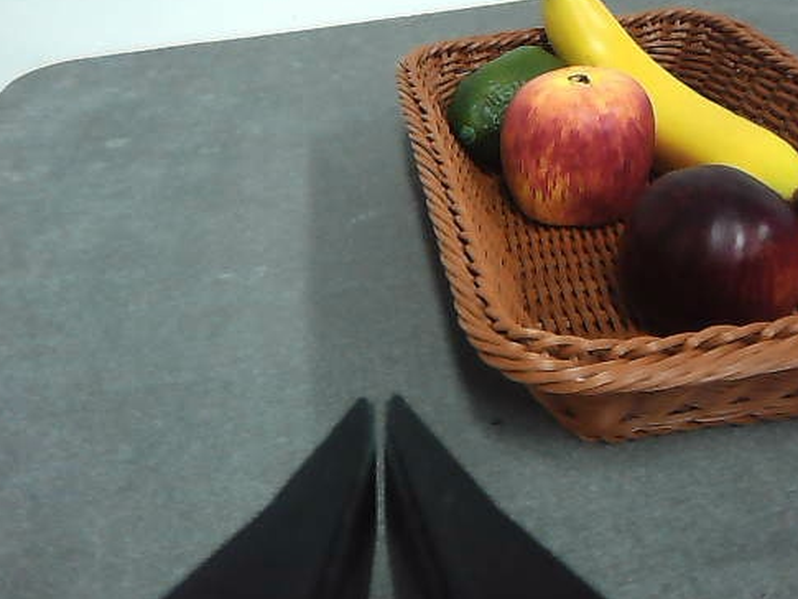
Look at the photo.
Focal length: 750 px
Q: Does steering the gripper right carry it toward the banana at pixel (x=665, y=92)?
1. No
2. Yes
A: 2
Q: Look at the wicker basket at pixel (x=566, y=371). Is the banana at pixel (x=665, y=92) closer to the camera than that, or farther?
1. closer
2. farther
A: 2
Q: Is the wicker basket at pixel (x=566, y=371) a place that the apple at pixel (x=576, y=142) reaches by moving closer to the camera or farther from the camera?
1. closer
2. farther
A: 1
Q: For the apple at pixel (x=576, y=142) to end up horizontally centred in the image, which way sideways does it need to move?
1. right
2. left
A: 2
